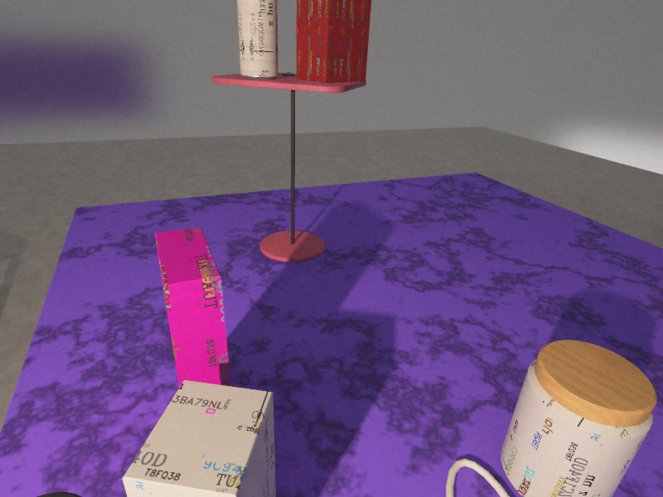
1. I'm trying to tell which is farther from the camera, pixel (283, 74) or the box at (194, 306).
Pixel (283, 74).
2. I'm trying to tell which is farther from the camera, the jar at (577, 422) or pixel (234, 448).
The jar at (577, 422).
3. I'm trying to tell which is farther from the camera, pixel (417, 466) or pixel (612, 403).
Pixel (417, 466).
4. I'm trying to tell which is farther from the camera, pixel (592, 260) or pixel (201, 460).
Pixel (592, 260).
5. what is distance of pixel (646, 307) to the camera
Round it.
Approximately 63 centimetres.
